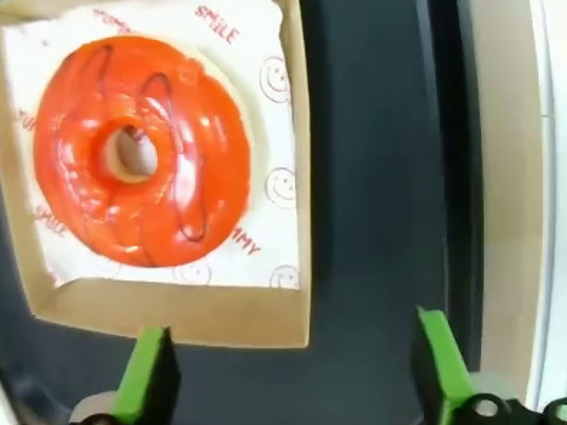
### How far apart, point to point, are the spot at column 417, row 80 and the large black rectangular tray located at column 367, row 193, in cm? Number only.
5.1

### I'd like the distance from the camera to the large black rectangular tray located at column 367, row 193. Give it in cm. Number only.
21.4

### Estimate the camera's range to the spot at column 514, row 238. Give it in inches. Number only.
8.1

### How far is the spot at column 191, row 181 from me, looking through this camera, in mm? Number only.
196

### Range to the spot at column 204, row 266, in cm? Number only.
23.1

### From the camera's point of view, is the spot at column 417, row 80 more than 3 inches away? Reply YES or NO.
YES

